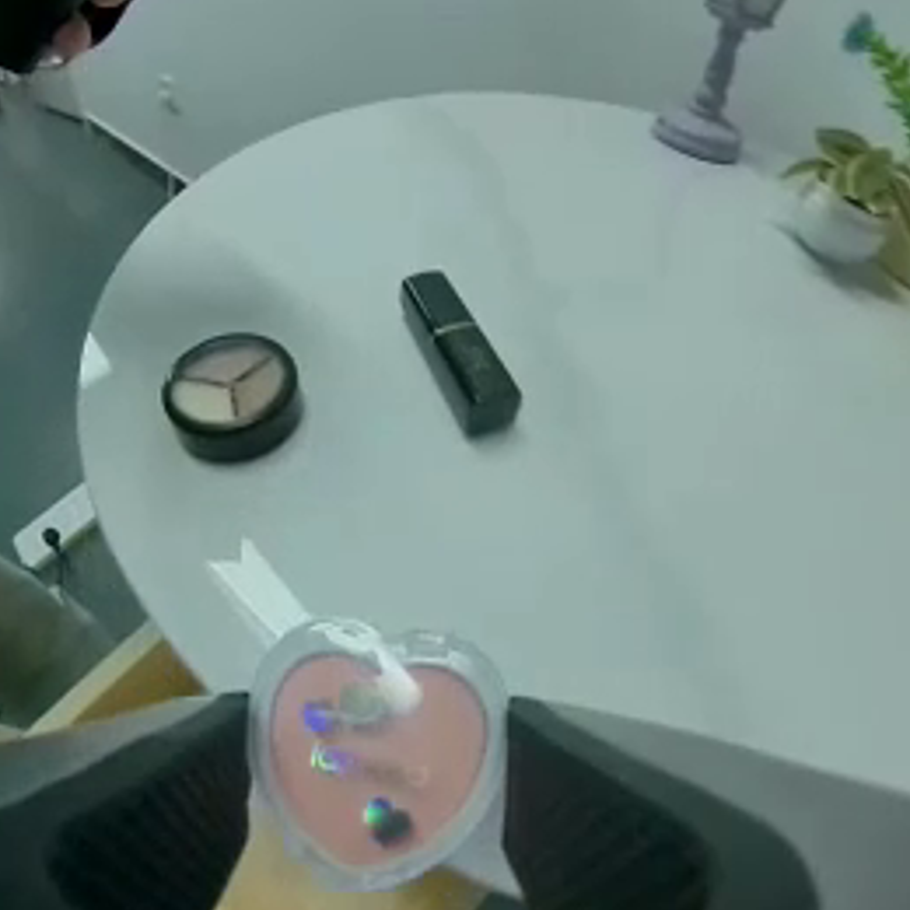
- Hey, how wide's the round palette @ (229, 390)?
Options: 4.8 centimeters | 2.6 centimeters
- 4.8 centimeters
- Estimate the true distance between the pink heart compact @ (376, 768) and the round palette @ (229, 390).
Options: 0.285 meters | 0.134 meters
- 0.134 meters
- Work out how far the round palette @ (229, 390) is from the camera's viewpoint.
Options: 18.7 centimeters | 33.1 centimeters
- 18.7 centimeters
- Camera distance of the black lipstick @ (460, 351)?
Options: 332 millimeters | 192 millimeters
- 192 millimeters
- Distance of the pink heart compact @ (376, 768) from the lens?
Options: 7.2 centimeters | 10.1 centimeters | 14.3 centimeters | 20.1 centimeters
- 10.1 centimeters
